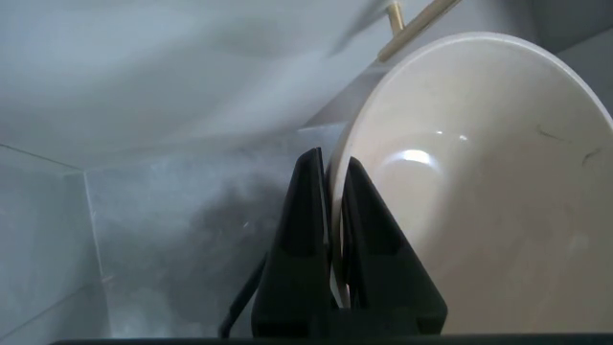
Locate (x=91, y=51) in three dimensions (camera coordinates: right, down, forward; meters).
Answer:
(-0.143, -0.083, 0.205)

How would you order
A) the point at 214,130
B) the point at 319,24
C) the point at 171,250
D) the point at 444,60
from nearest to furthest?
1. the point at 444,60
2. the point at 319,24
3. the point at 214,130
4. the point at 171,250

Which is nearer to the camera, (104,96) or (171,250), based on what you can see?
(104,96)

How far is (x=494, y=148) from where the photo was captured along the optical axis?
0.17 metres

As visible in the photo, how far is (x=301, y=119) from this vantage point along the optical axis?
1.817 ft

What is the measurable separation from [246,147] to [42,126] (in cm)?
46.1

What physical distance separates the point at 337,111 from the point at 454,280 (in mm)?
594

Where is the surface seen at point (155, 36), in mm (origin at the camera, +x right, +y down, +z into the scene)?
(-99, -92, 204)

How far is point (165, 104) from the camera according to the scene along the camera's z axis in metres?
0.34

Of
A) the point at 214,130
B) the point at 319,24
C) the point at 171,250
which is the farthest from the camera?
the point at 171,250

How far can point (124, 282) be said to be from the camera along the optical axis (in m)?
0.69

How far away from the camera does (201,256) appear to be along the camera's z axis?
2.428 ft

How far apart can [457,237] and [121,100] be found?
308 mm

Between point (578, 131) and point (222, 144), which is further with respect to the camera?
point (222, 144)

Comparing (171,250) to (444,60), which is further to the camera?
(171,250)

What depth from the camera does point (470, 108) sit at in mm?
160

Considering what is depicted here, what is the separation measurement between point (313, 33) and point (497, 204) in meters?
0.18

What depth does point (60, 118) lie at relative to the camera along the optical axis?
31.0cm

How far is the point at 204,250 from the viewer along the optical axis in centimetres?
74.2

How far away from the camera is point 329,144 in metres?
0.84

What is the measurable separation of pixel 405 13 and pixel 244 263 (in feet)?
2.19

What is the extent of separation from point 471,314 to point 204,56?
248 mm

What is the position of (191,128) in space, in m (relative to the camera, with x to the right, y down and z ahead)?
(-0.170, -0.071, 0.461)
